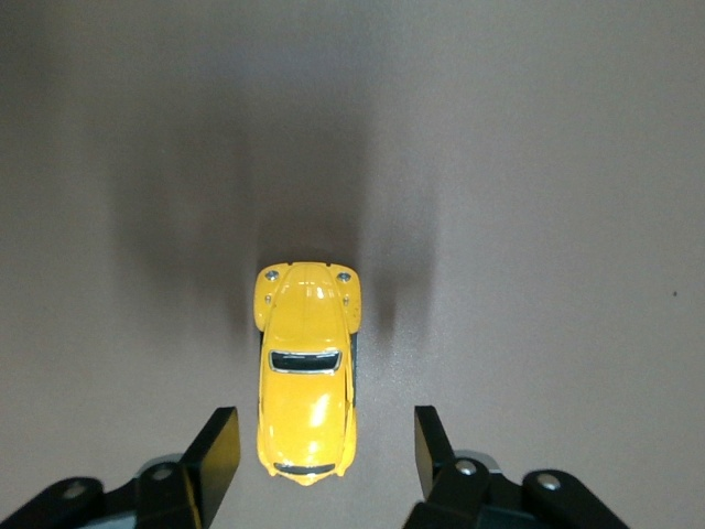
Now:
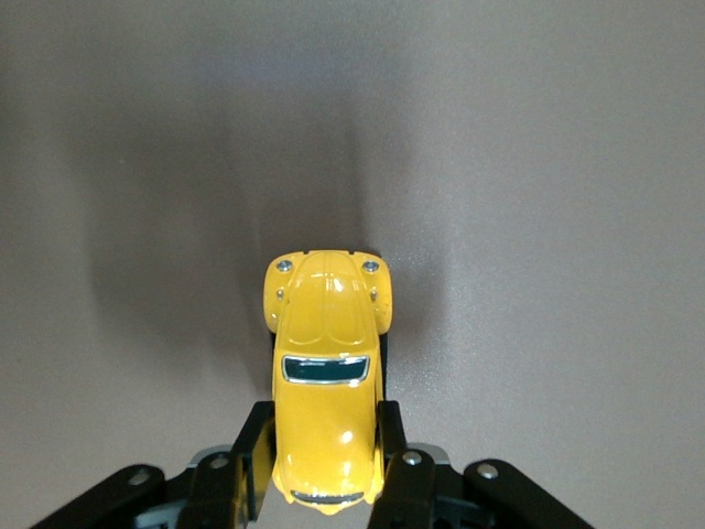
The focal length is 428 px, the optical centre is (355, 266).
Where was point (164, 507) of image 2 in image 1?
on the gripper
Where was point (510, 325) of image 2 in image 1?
[483, 317]
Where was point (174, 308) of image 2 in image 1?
[180, 280]
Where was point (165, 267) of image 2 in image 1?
[175, 242]
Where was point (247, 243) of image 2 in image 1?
[252, 226]
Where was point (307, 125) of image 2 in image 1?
[315, 123]
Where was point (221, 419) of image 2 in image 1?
[216, 385]
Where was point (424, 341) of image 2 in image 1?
[406, 326]
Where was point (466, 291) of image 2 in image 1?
[446, 284]
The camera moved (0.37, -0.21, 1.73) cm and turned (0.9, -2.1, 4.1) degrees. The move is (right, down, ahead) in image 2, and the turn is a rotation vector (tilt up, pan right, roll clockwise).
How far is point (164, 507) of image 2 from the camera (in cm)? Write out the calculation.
In image 1: it moves with the camera, so can't triangulate
Depth by eye ≈ 10.4 cm
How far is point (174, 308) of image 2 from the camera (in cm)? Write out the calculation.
In image 1: (180, 280)
Lens distortion: small
With the camera's turn undone = (180, 280) rotated by (-0.9, 2.1, -4.1) degrees = (200, 298)
Disparity in x = 200 - 174 = 26 px
Pixels from centre = 200 - 355 = -155 px
Depth = (focal length × move right - pixels from centre × move ahead) / disparity = (428 × 0.37 - (-155) × 1.73) / 26 = (158.36 - (-268.15)) / 26 = 426.51 / 26 = 16.4 cm
